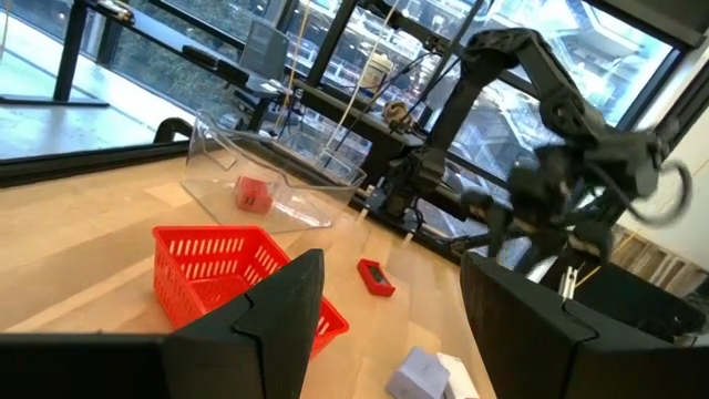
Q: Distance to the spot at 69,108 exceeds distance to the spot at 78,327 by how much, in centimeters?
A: 234.3
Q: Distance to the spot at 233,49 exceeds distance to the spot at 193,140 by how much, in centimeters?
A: 280.1
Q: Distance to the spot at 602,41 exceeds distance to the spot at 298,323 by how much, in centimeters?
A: 279.3
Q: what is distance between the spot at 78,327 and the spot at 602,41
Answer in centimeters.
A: 368.1
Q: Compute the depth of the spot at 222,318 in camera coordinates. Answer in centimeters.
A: 6.4
